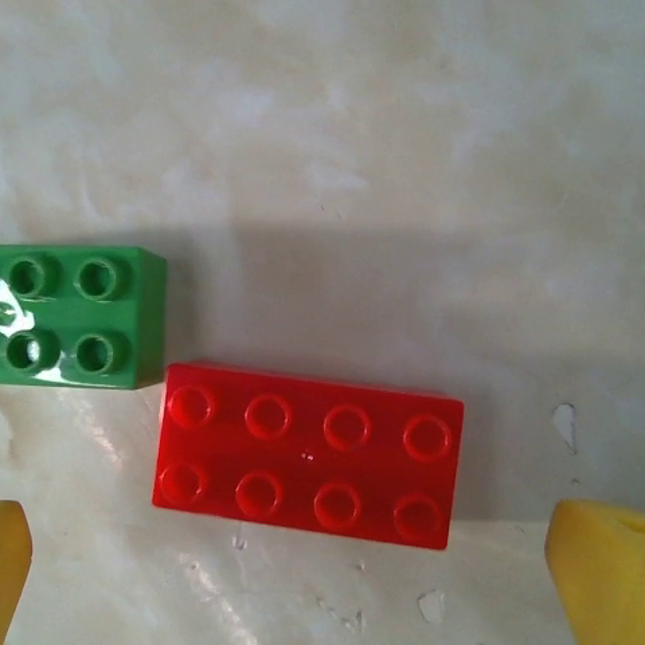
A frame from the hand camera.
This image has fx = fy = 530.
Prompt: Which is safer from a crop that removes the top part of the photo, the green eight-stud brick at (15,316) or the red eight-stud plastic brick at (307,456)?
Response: the red eight-stud plastic brick

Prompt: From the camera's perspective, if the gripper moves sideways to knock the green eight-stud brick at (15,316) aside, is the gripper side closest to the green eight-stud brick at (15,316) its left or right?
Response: left

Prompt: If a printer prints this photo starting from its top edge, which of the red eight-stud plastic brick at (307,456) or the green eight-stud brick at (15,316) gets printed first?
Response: the green eight-stud brick

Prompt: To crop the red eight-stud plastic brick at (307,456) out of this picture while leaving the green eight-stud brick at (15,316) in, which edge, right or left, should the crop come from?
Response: right

